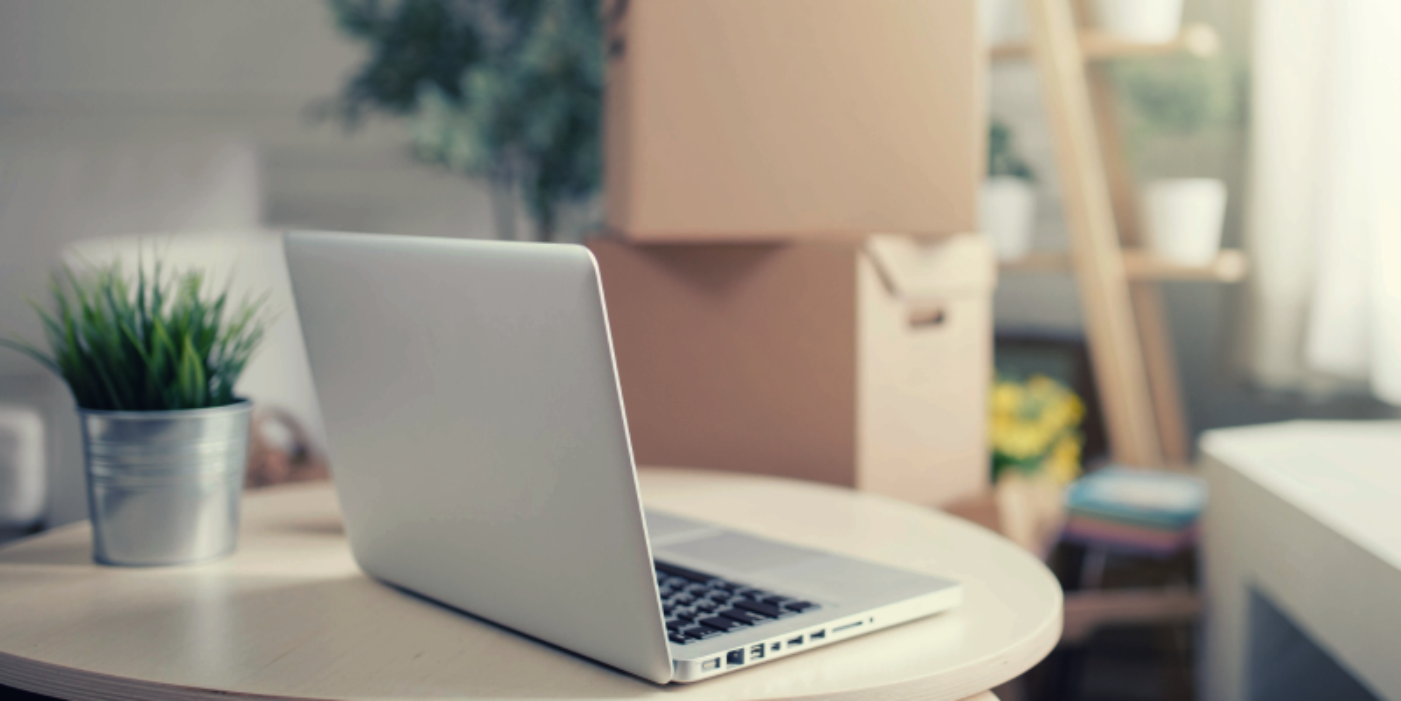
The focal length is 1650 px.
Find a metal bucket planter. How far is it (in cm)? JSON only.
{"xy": [165, 482], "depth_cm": 113.2}
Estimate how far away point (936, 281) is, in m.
1.599
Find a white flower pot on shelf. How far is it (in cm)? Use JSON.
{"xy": [1184, 218], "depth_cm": 203.9}
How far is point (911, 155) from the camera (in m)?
1.454
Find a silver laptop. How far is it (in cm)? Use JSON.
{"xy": [543, 465], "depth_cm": 94.1}
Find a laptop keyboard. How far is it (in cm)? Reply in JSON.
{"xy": [717, 605], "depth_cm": 101.7}
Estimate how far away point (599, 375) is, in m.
0.896
